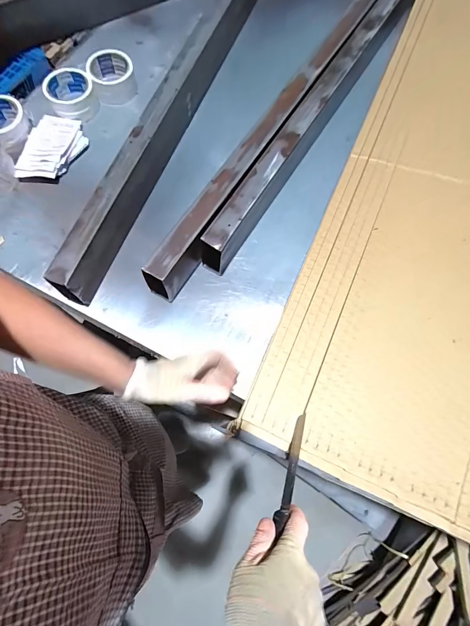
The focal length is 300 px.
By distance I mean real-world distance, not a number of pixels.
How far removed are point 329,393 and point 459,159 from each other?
476mm

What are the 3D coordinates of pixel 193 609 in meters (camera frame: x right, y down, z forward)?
(-0.168, 1.220, 1.030)

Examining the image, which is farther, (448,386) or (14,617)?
(448,386)

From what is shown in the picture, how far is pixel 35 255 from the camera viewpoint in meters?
0.573

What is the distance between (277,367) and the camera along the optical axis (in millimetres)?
410

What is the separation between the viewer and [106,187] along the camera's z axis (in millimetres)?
525

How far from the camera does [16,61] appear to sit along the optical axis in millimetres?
2119

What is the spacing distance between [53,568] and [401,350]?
0.459 meters

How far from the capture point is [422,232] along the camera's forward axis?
0.509 m

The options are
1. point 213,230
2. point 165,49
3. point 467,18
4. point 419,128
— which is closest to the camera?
point 213,230

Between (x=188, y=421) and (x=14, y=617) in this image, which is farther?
(x=188, y=421)

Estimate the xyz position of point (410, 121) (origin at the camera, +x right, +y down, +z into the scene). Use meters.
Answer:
(0.307, -0.321, 0.594)

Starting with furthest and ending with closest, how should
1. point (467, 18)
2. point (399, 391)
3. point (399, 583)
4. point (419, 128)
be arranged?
point (399, 583), point (467, 18), point (419, 128), point (399, 391)

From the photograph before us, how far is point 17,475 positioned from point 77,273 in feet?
1.136

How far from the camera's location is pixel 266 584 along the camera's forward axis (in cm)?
21.6

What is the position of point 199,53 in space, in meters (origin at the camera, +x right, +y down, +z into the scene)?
(-0.074, -0.498, 0.686)

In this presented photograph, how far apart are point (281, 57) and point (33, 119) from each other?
0.608 m

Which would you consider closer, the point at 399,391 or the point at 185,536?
the point at 399,391

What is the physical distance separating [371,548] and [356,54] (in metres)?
1.569

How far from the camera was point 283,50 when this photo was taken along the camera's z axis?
864mm

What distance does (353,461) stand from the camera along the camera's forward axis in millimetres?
365

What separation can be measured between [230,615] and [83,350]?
0.978 feet

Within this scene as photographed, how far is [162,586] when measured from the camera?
3.565 feet
